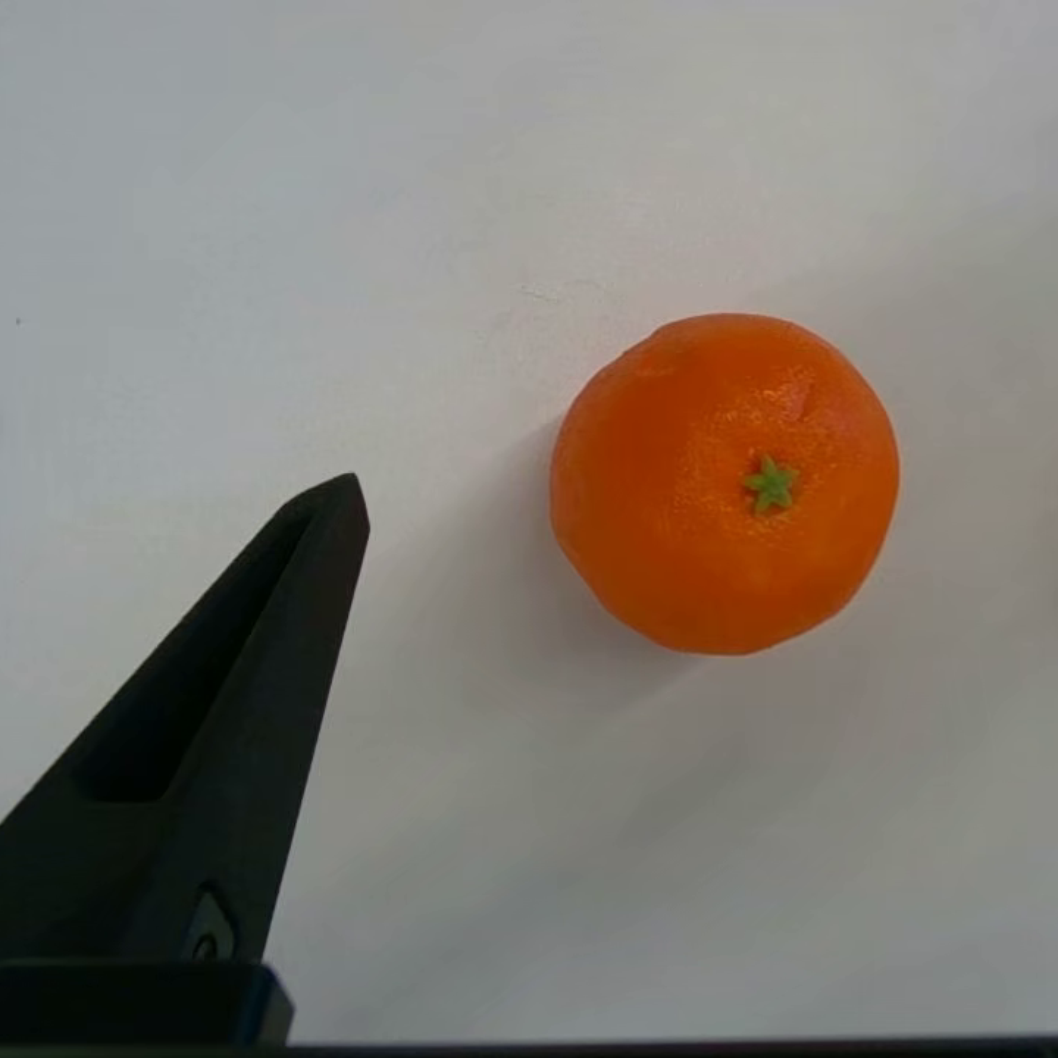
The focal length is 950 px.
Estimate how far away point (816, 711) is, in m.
0.27
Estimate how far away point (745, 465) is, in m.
0.18
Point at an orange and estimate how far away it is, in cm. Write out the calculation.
Position in the image: (726, 484)
Endpoints: (585, 582), (870, 388)
Apparent size = √((870 − 585)² + (582 − 388)²) = 345 px
Physical size ≈ 7.3 cm
Depth = focal length × physical size ÷ apparent size = 950 × 7.3 ÷ 345 = 20.1 cm
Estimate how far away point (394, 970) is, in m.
0.25
